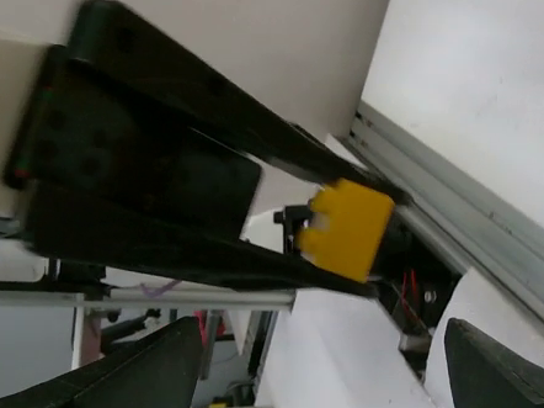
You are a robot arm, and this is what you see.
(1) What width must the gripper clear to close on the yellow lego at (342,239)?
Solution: approximately 0.025 metres
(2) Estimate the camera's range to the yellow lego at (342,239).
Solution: approximately 0.171 metres
